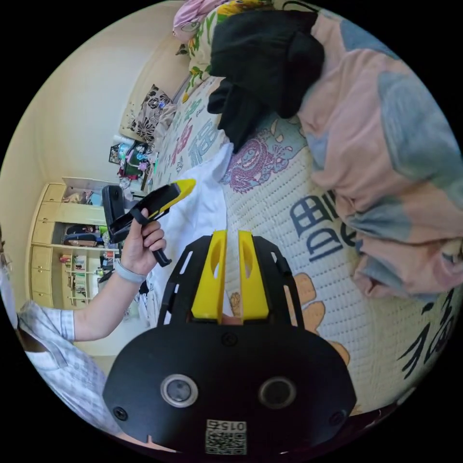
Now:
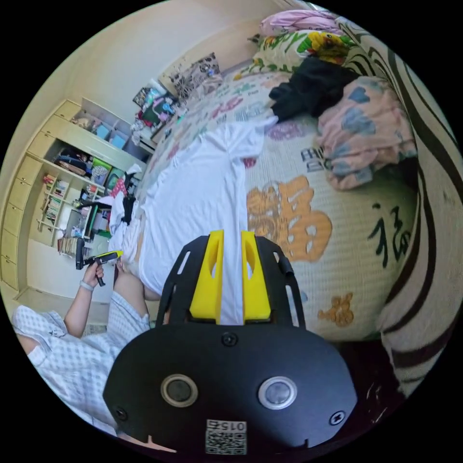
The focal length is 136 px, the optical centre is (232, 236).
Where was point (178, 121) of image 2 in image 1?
[154, 168]
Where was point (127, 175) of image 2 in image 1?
hidden
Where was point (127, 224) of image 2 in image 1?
[146, 295]
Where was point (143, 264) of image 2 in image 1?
hidden
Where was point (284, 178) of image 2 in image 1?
hidden
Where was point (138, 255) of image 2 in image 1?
hidden
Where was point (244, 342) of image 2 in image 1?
on the gripper
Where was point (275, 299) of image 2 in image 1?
on the gripper
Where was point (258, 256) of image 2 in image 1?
moved
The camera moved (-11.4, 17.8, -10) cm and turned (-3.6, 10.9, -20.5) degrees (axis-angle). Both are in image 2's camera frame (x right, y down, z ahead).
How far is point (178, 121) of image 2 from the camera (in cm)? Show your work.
In image 1: (154, 168)
Lens distortion: too large to triangulate
Depth ≈ 103.5 cm
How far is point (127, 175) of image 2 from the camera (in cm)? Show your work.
In image 1: hidden, so can't triangulate
Depth ≈ 115.0 cm
